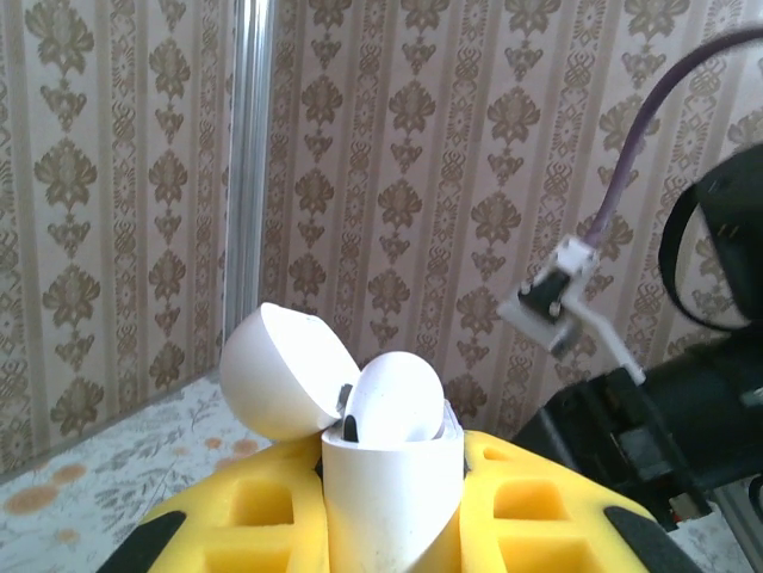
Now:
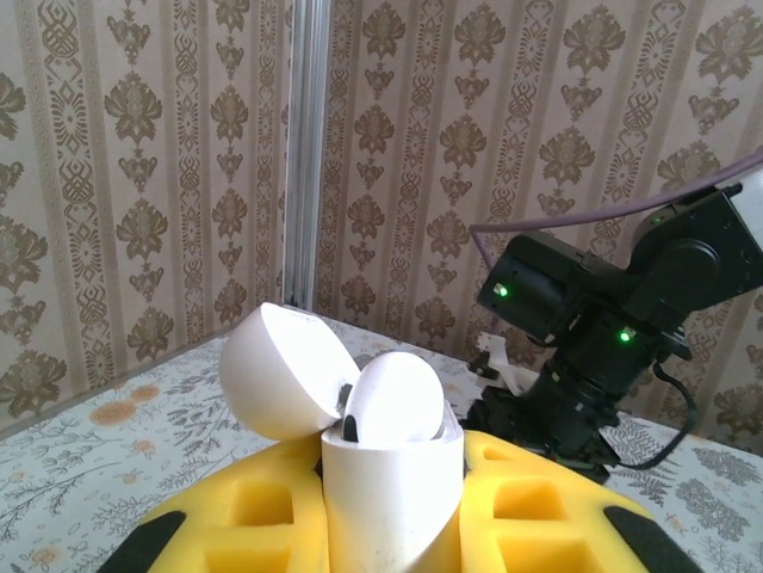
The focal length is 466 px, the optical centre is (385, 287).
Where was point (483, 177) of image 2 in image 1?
[420, 236]
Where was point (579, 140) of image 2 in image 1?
[507, 203]
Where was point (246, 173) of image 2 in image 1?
[184, 234]
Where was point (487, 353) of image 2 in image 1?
hidden
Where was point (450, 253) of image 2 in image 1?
[391, 309]
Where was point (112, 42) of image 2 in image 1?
[45, 110]
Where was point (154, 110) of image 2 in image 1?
[88, 175]
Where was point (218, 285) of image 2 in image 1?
[154, 349]
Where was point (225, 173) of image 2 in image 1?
[163, 235]
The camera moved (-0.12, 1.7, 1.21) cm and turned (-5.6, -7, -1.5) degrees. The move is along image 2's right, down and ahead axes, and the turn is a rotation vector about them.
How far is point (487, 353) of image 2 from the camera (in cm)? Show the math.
In image 1: hidden, so can't triangulate
Estimated depth ≈ 42.1 cm
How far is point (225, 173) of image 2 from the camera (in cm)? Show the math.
In image 1: (163, 235)
Lens distortion: small
Without the rotation = (163, 235) rotated by (5.6, 7, 1.5) degrees = (228, 187)
Disparity in y = 187 - 173 = 14 px
Pixels from centre = 187 - 287 = -100 px
Depth = (focal length × move down - pixels from centre × move ahead) / disparity = (466 × 1.7 - (-100) × 1.21) / 14 = (792.2 - (-121)) / 14 = 913.2 / 14 = 65.2 cm
